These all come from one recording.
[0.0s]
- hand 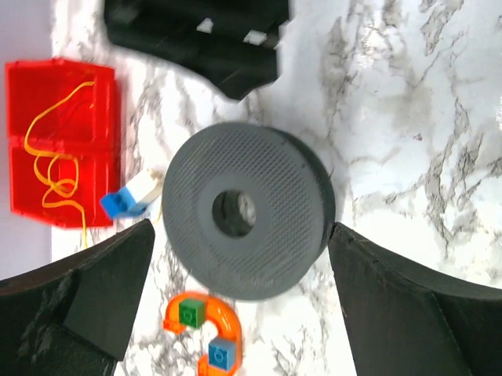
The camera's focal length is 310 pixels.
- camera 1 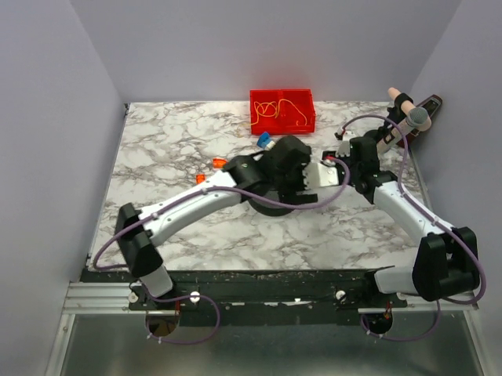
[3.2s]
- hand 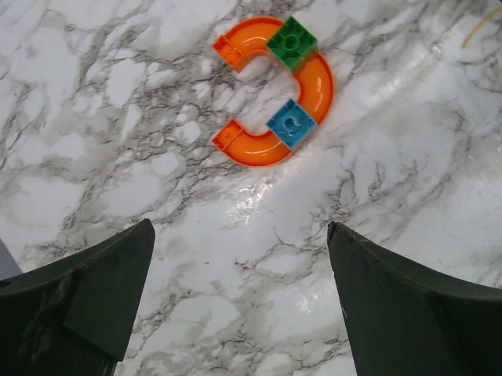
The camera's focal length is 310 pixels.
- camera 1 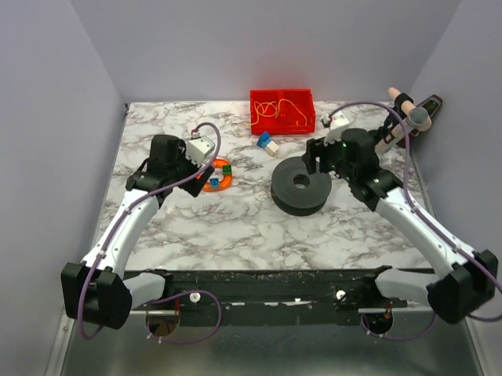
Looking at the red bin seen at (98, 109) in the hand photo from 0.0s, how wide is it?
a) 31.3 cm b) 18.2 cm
b
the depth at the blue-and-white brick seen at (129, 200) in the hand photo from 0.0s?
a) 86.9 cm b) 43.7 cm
b
